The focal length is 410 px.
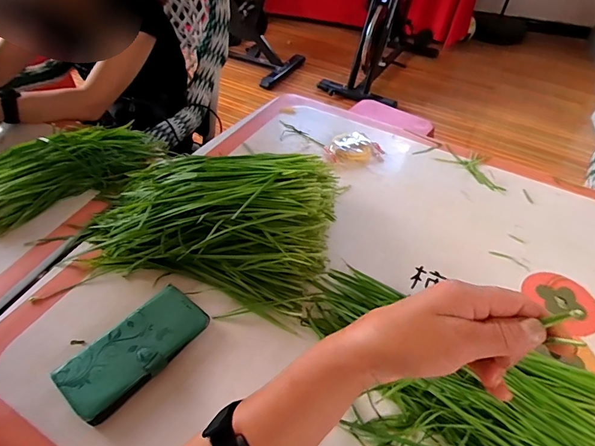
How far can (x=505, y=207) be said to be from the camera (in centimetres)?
68.7

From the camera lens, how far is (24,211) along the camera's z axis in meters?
0.579

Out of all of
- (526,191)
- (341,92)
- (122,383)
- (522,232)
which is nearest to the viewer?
(122,383)

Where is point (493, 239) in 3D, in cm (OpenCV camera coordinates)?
(29.5, 2.5, 63.1)

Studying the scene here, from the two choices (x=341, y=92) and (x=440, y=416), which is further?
(x=341, y=92)

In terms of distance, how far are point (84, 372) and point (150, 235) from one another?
178mm

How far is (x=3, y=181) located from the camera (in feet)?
1.846

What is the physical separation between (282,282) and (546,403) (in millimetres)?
303

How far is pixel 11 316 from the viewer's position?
468mm

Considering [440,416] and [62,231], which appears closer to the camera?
[440,416]

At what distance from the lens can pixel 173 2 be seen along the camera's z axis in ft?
3.622

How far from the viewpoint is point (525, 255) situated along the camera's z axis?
0.611m

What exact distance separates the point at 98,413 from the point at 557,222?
69.5 centimetres

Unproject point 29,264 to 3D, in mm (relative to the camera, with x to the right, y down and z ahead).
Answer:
(-361, 56, 525)

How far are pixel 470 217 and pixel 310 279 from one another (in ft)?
1.000

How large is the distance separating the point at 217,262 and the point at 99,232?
0.187 meters

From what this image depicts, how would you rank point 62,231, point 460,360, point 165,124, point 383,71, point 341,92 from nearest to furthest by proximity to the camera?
point 460,360, point 62,231, point 165,124, point 341,92, point 383,71

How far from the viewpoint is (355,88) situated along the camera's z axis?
2288mm

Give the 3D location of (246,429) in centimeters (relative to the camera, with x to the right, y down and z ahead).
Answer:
(-3.8, 15.0, 29.2)

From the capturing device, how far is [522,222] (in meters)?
0.662

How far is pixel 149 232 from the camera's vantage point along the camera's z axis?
0.518 m

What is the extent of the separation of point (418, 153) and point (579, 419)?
497mm

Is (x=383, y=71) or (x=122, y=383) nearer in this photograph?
(x=122, y=383)
